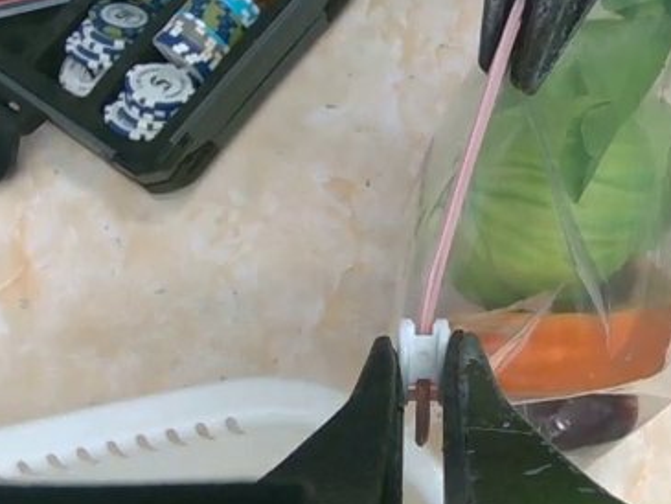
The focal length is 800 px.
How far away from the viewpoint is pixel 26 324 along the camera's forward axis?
502 millimetres

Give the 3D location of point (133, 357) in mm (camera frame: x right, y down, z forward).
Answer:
(-117, 62, 484)

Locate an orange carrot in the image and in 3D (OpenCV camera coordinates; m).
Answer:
[580,350], at (0.074, 0.030, 0.235)

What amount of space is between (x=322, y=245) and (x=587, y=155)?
11.24 inches

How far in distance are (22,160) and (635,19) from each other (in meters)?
0.43

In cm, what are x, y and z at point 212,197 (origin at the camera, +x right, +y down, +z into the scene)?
(-7.5, -3.4, 50.9)

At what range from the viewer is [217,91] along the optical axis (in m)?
0.47

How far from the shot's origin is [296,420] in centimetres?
30.8

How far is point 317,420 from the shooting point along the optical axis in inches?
12.05

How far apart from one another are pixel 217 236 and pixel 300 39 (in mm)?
135

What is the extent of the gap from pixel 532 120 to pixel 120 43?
35.7 cm

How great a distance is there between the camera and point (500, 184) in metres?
0.19

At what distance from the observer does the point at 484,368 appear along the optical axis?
12.4cm

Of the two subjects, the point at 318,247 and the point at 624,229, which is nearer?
the point at 624,229

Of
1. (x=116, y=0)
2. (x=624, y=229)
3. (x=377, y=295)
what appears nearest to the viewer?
(x=624, y=229)

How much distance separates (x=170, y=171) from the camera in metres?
0.48

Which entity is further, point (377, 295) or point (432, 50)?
point (432, 50)

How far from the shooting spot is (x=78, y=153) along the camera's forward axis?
0.53 metres
